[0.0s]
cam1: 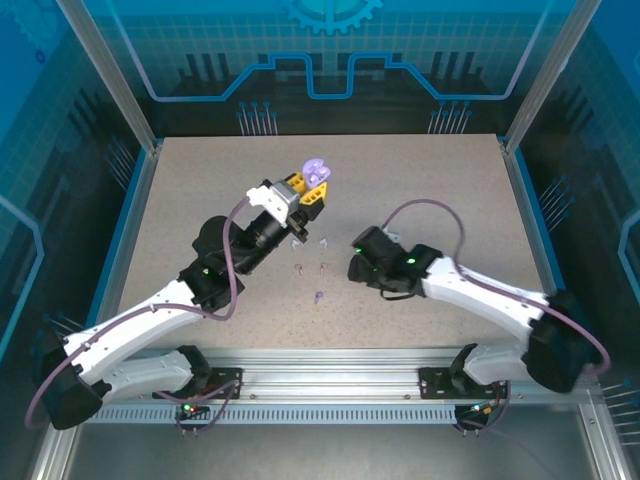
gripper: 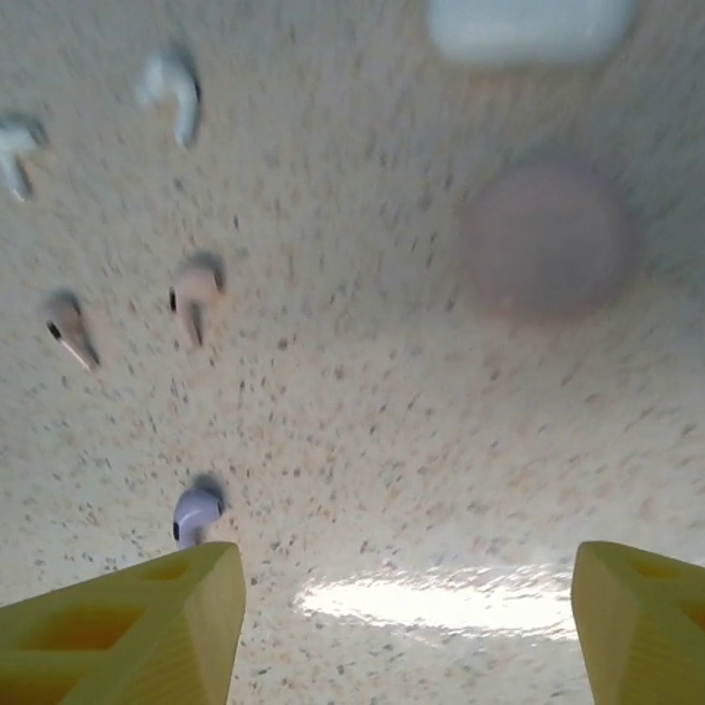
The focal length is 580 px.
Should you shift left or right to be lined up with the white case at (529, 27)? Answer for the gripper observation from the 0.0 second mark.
right
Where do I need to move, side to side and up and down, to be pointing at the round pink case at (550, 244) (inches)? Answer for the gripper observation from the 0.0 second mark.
right: 1.8 inches / up: 1.0 inches
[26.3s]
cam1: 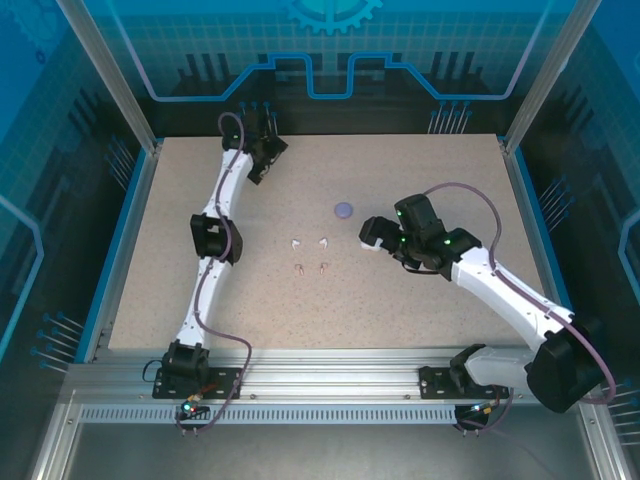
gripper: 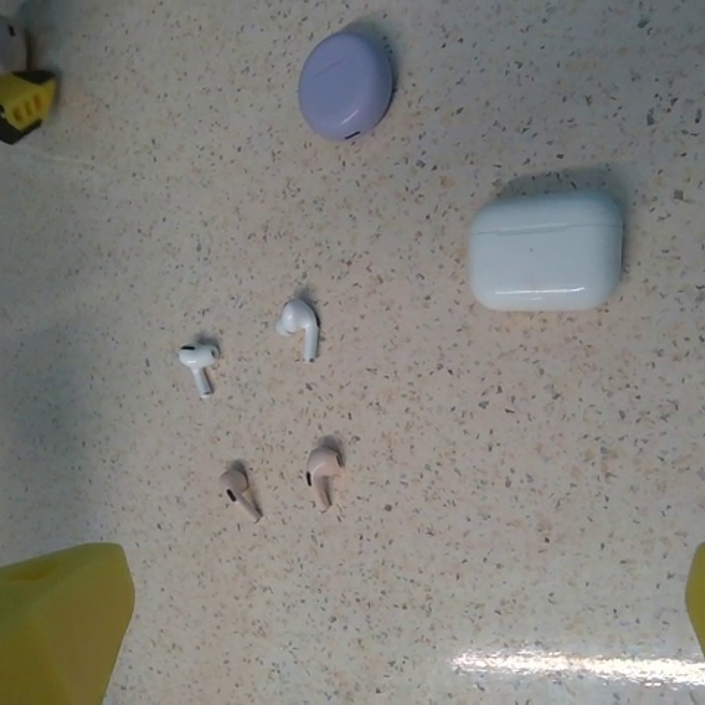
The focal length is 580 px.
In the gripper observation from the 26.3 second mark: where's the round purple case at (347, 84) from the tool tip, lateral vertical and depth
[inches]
left: 1.0 inches / up: 2.7 inches / forward: 8.8 inches
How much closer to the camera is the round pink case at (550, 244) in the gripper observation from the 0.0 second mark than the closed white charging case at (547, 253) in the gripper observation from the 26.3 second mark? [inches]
1.4 inches
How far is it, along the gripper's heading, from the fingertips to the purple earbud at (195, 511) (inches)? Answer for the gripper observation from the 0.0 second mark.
3.9 inches
